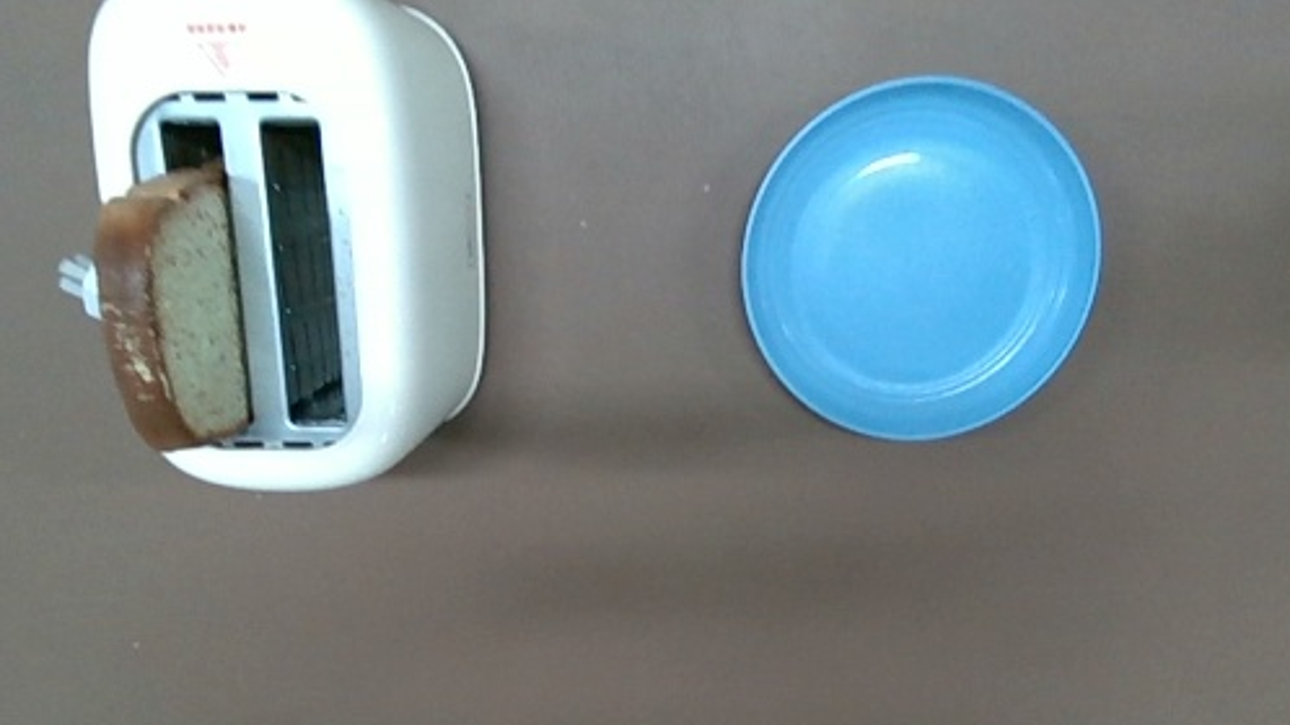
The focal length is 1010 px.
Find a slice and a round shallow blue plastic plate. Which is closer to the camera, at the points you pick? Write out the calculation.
Slice: at (172, 312), depth ≈ 37.2 cm
Round shallow blue plastic plate: at (926, 221), depth ≈ 56.4 cm
Compare the depths: 37.2 < 56.4
Closer: slice
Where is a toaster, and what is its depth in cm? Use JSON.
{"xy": [319, 89], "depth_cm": 40.2}
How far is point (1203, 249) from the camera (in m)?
0.57
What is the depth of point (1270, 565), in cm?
62.5
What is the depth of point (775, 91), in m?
0.55
